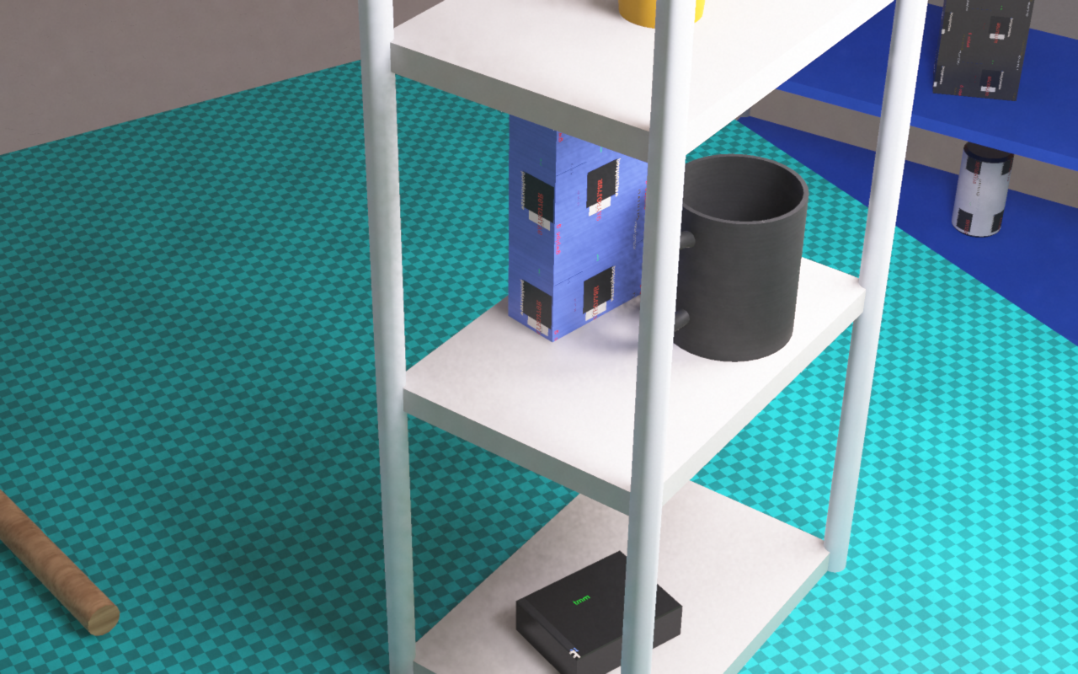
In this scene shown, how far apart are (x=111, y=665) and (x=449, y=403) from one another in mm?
340

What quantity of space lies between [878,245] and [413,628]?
15.53 inches

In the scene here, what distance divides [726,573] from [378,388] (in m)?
0.34

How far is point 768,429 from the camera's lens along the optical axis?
1475 mm

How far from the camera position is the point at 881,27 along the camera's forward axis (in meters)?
2.45

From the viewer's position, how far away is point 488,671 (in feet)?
4.02

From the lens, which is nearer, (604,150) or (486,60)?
(486,60)

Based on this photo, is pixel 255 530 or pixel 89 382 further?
pixel 89 382

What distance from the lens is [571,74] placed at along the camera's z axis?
0.94m

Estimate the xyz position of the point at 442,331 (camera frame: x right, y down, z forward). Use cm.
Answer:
(-8.3, -0.5, 158.1)

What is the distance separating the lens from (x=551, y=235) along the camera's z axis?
110.0cm

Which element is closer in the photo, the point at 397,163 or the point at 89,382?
the point at 397,163

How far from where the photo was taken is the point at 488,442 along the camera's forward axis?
3.540 feet

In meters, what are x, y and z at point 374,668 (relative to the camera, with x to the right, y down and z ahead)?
(-0.112, 0.225, 1.252)

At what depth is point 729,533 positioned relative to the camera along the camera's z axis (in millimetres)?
1343

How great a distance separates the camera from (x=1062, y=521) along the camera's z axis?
4.549ft

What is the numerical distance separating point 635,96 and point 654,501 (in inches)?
9.01

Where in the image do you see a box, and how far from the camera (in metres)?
(589,617), 1.229 metres
